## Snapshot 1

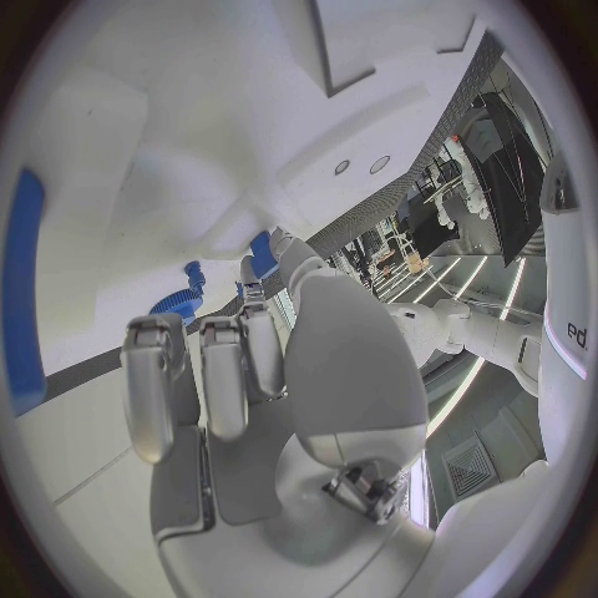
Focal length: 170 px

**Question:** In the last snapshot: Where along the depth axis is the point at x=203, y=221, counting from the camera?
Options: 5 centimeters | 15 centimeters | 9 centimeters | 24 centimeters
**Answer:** 9 centimeters

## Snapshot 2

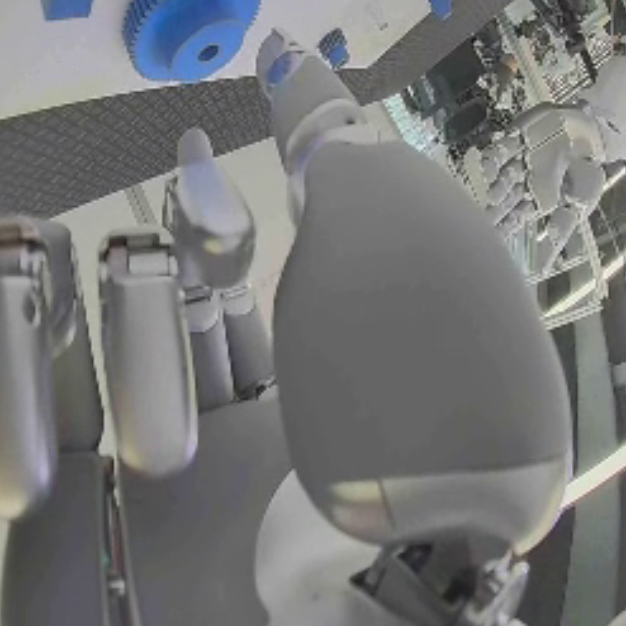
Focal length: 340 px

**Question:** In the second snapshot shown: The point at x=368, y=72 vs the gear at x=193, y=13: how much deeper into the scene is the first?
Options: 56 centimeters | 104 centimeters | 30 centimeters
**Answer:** 30 centimeters

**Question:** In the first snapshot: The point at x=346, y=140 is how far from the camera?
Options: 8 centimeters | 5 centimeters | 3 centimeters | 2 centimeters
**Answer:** 8 centimeters

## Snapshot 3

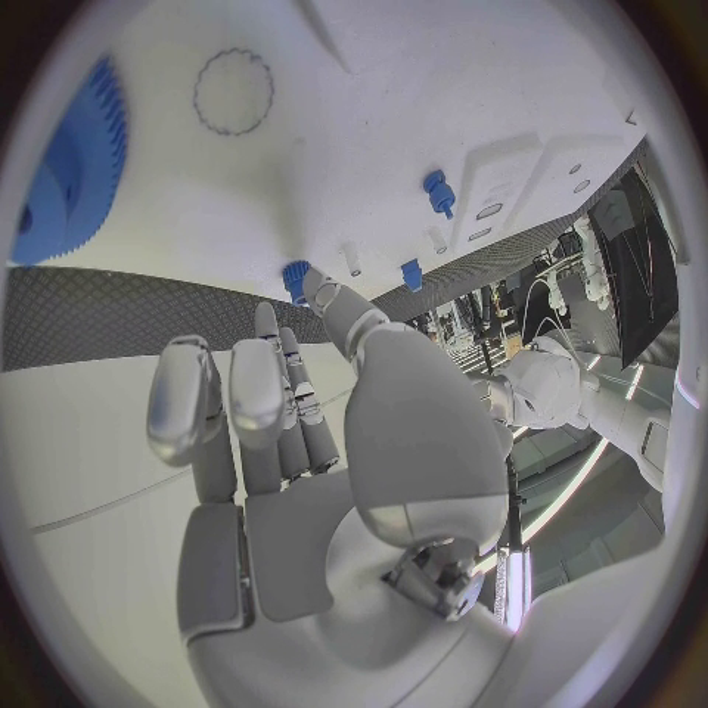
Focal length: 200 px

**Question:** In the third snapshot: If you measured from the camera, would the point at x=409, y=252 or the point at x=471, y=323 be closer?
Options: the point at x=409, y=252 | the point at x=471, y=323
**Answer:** the point at x=409, y=252

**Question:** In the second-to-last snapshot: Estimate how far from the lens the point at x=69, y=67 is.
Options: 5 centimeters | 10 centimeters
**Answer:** 10 centimeters

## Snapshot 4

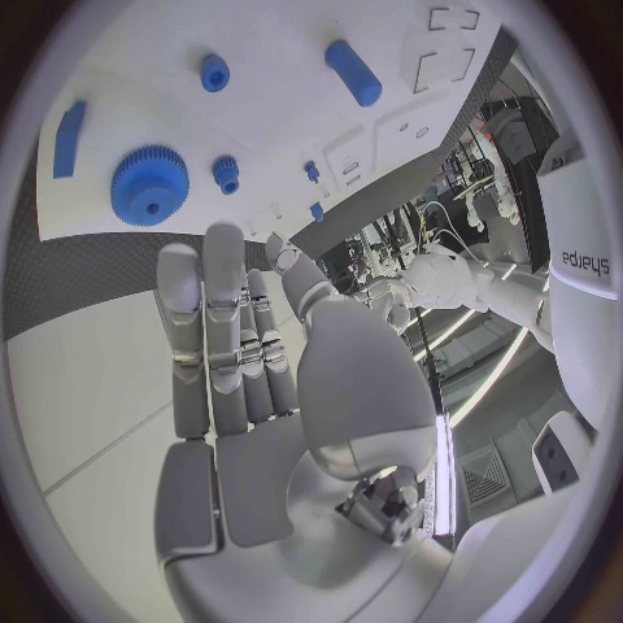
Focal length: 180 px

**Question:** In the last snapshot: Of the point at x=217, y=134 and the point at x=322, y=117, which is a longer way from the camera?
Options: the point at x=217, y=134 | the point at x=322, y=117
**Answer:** the point at x=322, y=117

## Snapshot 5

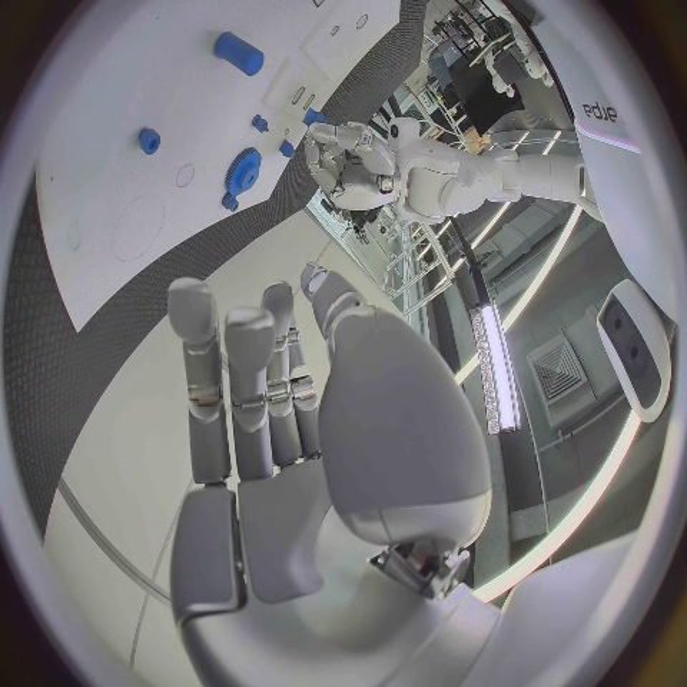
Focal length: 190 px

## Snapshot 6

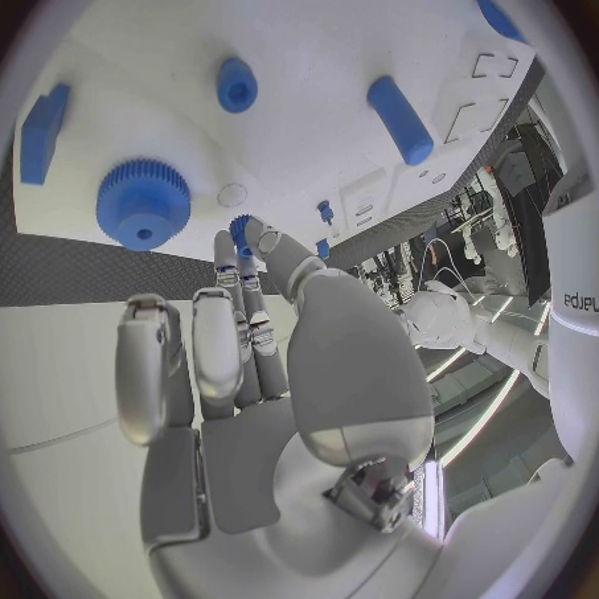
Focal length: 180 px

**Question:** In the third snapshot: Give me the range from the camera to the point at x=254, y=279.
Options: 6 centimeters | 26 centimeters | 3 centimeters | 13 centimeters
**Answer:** 13 centimeters

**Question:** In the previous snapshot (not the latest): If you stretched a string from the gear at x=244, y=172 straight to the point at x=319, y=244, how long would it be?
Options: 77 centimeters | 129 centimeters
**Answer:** 129 centimeters

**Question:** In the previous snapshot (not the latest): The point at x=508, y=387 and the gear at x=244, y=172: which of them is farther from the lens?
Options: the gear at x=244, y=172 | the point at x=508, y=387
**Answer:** the point at x=508, y=387

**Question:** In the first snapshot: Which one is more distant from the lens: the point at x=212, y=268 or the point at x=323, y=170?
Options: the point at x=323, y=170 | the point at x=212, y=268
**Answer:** the point at x=212, y=268

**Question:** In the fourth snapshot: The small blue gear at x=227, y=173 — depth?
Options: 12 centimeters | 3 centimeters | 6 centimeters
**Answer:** 12 centimeters

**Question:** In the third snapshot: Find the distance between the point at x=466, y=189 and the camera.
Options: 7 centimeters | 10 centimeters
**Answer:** 10 centimeters

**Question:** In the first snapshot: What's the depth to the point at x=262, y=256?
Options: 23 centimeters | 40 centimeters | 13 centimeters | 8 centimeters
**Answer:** 13 centimeters

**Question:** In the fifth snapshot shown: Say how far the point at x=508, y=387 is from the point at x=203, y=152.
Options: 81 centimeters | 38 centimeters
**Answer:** 81 centimeters

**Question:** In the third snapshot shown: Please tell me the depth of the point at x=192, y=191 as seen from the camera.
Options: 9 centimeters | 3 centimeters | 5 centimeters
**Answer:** 5 centimeters

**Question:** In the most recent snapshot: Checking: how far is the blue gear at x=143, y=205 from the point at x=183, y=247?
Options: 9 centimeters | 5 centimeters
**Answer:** 9 centimeters

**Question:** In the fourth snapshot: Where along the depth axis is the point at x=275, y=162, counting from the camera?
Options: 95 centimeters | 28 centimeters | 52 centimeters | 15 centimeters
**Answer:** 15 centimeters

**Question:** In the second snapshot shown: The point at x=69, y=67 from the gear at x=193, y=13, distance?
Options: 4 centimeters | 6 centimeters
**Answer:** 6 centimeters

